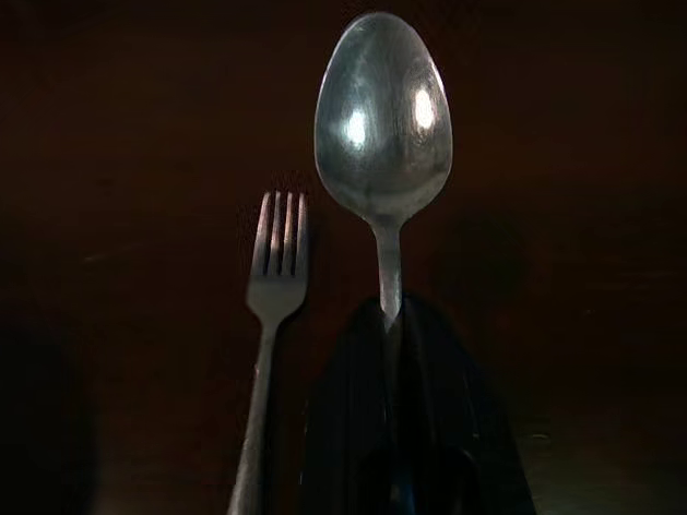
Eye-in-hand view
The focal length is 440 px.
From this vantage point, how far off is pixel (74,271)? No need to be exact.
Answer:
About 7 inches
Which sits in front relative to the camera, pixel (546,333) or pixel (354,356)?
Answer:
Pixel (354,356)
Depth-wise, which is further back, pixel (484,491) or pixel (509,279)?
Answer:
Pixel (509,279)
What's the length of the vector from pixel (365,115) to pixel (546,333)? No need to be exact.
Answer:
About 4 inches
